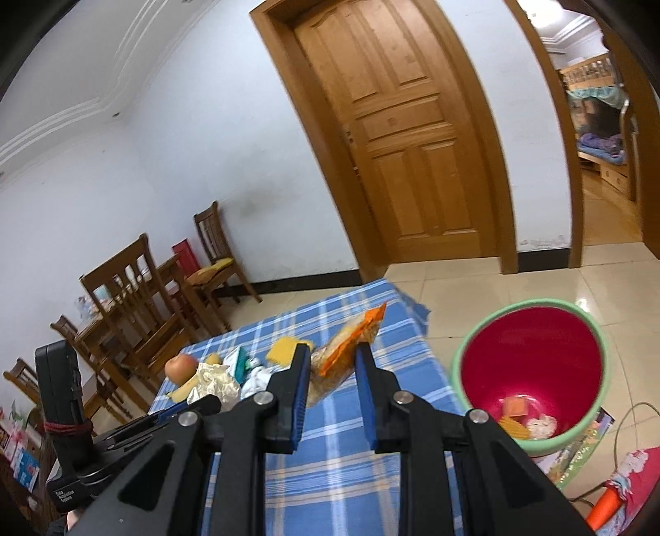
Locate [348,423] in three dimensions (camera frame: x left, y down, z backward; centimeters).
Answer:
(-2.1, 16.2, -26.9)

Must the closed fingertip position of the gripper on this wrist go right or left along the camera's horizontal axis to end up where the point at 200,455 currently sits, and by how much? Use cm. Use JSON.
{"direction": "left", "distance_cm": 4.2}

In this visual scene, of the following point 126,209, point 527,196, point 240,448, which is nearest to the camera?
point 240,448

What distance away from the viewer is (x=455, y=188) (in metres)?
1.268

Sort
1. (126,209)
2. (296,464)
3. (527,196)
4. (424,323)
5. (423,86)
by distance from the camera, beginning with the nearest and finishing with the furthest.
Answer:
(296,464), (424,323), (527,196), (423,86), (126,209)

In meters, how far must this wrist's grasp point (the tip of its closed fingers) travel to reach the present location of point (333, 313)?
0.367

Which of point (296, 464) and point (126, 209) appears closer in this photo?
point (296, 464)

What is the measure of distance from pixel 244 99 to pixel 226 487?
181.3 cm

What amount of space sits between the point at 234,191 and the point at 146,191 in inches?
55.87

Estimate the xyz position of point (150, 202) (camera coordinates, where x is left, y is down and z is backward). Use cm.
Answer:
(198.7, -92.6, -215.9)

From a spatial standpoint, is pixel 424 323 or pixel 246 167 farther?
pixel 246 167

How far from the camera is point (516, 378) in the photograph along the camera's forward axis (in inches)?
15.01

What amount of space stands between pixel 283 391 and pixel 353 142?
162.7 centimetres

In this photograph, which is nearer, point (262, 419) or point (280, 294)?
point (262, 419)

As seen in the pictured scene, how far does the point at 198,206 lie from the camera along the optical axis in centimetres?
194.5

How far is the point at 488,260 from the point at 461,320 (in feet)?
1.839

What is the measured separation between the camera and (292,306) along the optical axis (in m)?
1.827

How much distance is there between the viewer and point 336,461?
22.7 centimetres

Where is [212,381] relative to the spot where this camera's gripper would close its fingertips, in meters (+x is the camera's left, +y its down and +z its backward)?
(0.110, 0.050, -0.074)

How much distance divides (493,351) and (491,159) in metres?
1.010

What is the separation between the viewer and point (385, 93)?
111.7cm

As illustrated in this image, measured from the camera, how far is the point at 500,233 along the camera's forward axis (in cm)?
110.6

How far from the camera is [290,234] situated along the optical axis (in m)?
1.725

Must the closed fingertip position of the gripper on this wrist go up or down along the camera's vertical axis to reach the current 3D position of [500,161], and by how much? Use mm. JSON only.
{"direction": "up", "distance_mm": 622}

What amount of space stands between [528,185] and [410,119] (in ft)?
2.426

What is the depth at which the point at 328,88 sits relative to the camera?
48.80 inches

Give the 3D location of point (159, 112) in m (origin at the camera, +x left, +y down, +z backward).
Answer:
(1.604, -1.633, -1.529)
